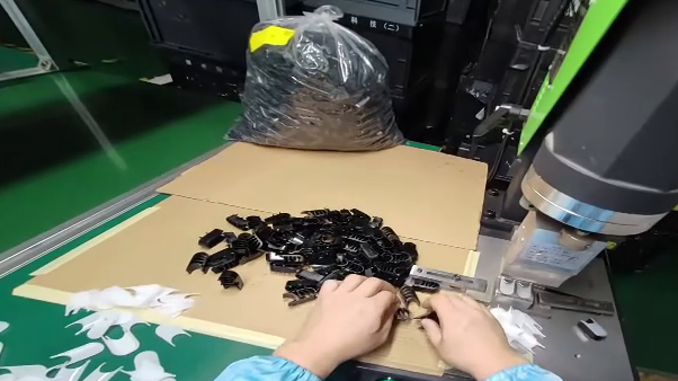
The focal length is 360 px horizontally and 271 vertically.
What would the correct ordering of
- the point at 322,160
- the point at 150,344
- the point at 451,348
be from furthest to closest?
1. the point at 322,160
2. the point at 150,344
3. the point at 451,348

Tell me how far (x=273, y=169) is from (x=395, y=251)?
1.335ft

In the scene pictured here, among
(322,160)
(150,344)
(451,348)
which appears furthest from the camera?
(322,160)

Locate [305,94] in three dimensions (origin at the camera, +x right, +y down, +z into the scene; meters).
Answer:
(-0.050, -0.237, 0.809)

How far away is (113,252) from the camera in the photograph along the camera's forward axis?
0.611 m

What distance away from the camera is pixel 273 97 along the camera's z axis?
854 mm

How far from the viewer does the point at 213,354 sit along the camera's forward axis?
1.434 feet

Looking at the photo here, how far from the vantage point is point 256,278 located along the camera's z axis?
553 mm

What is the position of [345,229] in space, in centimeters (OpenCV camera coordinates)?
(1.2, 8.8, 62.9)

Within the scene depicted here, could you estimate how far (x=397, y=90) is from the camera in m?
1.472

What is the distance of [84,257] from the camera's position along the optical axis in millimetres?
605

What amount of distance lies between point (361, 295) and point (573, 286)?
1.368ft

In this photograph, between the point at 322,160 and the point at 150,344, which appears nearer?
the point at 150,344

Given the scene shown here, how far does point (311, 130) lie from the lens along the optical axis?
0.877 m

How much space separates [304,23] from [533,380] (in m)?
0.862

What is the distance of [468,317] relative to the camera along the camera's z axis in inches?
15.02

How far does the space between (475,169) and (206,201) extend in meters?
0.608

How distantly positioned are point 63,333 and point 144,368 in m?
0.123

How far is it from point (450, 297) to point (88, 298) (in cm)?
46.2

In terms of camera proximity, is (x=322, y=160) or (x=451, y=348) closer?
(x=451, y=348)

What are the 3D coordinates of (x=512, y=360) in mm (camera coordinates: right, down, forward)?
(188, 253, 332)

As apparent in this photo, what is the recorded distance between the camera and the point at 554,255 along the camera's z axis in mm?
364

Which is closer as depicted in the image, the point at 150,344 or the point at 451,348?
the point at 451,348
